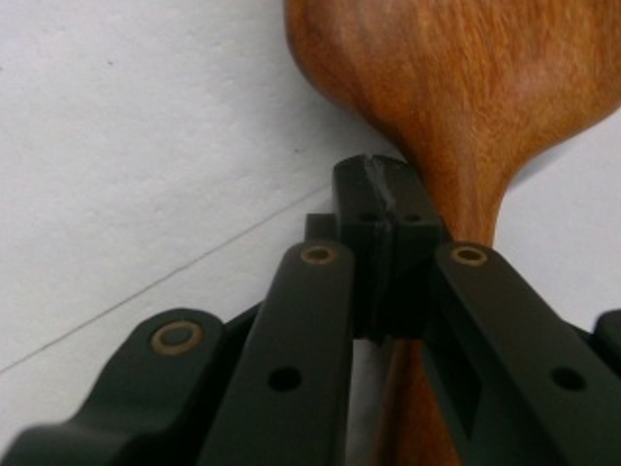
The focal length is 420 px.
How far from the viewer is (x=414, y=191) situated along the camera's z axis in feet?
0.280

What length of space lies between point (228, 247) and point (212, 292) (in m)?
0.012

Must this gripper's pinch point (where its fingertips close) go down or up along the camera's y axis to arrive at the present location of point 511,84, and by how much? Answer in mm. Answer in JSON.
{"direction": "up", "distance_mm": 23}

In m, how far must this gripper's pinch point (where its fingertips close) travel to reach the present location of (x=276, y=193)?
0.023

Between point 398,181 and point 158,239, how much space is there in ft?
0.209

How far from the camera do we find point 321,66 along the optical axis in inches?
3.12

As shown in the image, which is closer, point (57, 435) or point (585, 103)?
point (57, 435)

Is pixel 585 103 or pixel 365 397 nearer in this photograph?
pixel 585 103

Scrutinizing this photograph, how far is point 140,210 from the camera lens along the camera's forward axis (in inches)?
4.40

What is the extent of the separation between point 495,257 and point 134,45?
0.102 metres

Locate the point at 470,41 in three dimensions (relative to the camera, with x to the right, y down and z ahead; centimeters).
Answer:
(2.8, -3.4, 7.2)

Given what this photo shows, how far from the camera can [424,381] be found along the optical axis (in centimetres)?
8.8

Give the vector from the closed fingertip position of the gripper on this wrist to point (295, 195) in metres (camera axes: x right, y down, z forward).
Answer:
(-0.017, -0.006, 0.007)

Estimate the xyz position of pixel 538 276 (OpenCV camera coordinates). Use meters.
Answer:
(0.066, 0.013, 0.117)

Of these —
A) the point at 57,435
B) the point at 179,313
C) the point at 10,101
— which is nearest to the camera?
the point at 57,435

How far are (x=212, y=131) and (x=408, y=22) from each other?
0.060 m

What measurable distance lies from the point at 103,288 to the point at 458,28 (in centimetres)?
10.1

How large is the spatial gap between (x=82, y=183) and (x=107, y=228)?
0.013 m

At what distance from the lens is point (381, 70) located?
2.97 inches

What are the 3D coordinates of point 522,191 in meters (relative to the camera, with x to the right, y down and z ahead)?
(0.061, -0.012, 0.117)

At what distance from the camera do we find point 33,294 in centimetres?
11.0

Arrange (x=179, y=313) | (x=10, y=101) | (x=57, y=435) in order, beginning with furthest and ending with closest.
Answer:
(x=10, y=101)
(x=179, y=313)
(x=57, y=435)

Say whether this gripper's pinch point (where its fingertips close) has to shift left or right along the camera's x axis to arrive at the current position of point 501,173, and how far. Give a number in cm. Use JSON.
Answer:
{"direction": "right", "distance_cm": 2.5}

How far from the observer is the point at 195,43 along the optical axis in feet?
0.371

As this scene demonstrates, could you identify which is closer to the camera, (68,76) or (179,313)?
(179,313)

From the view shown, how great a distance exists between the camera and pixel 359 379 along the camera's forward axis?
4.46 inches

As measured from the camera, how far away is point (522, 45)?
0.073 metres
